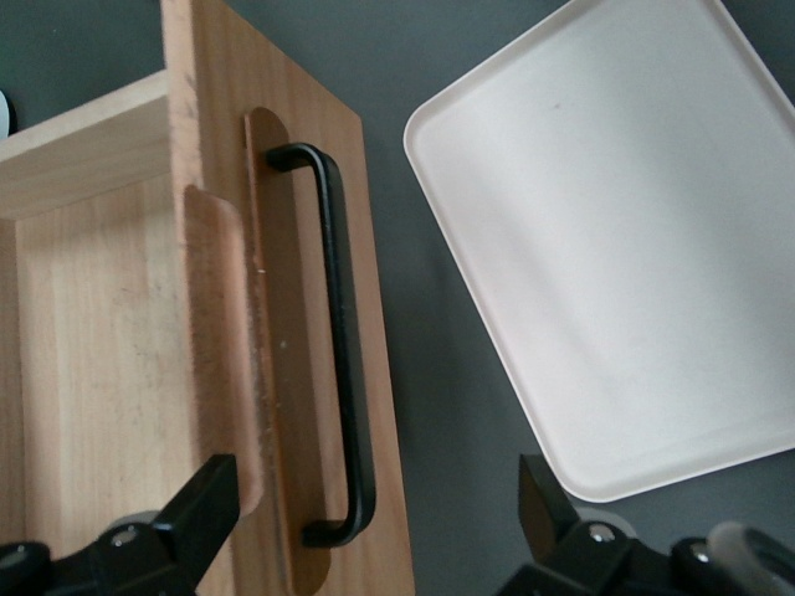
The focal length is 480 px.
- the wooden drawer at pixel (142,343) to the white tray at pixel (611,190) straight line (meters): 0.365
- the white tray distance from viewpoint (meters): 0.385
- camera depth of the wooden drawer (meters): 0.308
